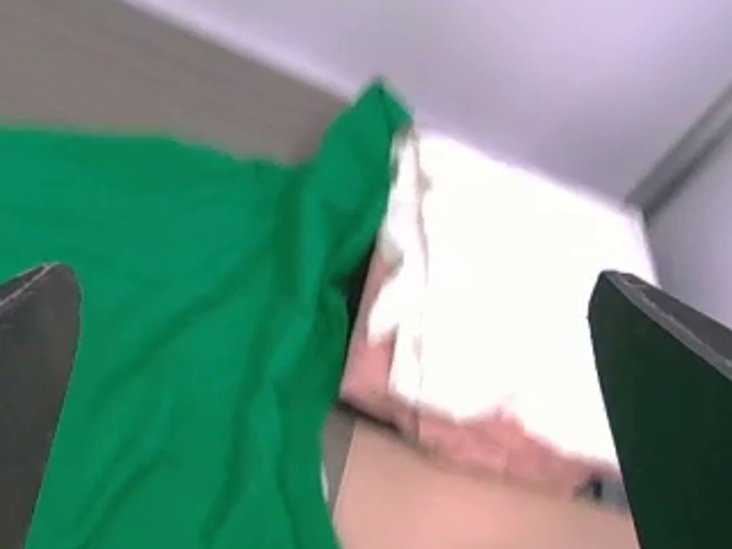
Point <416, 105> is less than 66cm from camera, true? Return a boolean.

False

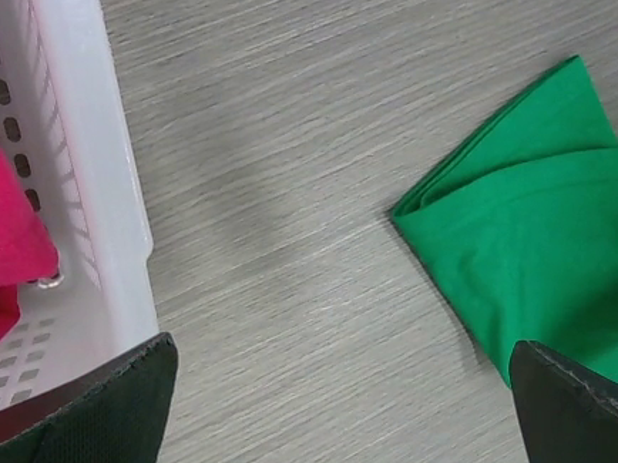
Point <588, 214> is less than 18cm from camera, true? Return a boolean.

False

